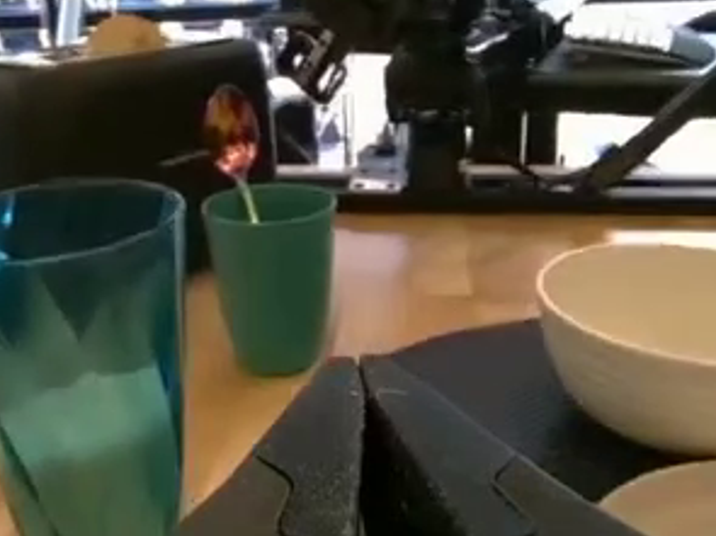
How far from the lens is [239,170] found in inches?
19.36

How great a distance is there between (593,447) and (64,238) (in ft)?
0.903

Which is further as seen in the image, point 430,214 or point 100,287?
point 430,214

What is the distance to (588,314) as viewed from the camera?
0.457 metres

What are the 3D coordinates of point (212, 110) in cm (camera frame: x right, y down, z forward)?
(-9.1, -9.7, 47.7)

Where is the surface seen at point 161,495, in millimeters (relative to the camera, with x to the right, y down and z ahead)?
(-76, 87, 296)

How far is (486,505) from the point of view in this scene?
0.067 metres

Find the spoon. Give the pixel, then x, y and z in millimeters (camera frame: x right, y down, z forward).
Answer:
[239, 168], at (-76, -63, 490)

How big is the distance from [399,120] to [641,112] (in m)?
0.505

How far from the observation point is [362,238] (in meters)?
0.704

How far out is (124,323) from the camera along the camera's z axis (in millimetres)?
249

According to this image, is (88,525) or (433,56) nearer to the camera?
(88,525)

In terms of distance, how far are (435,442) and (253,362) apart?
40.5cm

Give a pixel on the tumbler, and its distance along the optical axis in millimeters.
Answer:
(54,386), 244 millimeters

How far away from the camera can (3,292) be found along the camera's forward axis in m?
0.228

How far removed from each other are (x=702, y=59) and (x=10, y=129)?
0.970 metres

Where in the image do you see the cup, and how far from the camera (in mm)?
(273, 277), 445 mm

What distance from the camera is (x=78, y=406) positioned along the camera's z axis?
0.823 feet

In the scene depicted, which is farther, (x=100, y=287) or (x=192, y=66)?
(x=192, y=66)

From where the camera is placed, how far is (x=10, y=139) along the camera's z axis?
1.653ft
